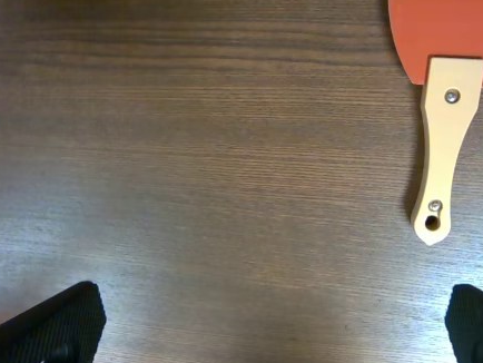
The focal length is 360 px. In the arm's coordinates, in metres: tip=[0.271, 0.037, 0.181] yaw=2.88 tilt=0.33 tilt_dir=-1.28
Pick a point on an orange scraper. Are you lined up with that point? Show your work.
Orange scraper: at (466, 17)
Going straight down, the gripper lands at: (317, 177)
Offset right in the image ~ 0.095 m
Offset up in the image ~ 0.111 m
Image right, in the arm's axes = (cos(yaw), sin(yaw)) = (cos(2.88), sin(2.88)) = (-0.966, 0.259)
Image up, in the arm's axes = (-sin(yaw), cos(yaw)) = (-0.259, -0.966)
Move = offset right * image right + offset up * image up = 0.095 * (-0.966, 0.259) + 0.111 * (-0.259, -0.966) = (-0.121, -0.083) m
Target = tip + move = (0.271, 0.037) + (-0.121, -0.083) = (0.150, -0.046) m
Length of the move = sqrt((-0.121)**2 + (-0.083)**2) = 0.147 m
Lined up (within 0.02 m)? 0.147 >= 0.02, so no
